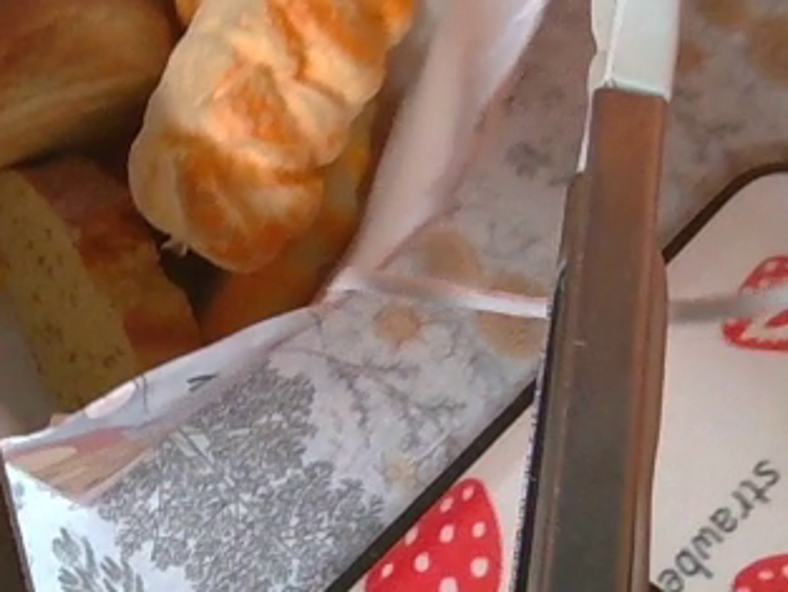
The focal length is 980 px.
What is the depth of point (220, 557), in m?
0.417
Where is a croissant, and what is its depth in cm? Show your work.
Position in the image: (278, 64)
Opposite edges: (179, 45), (349, 128)
Size in the image = √((349 − 179)² + (128 − 45)²) = 189 px
Real size ≈ 5.9 cm
Distance from the camera = focal length × real size / size in the image = 980 × 5.9 / 189 = 30.6 cm
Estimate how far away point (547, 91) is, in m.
0.478
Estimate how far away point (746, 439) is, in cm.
44.2
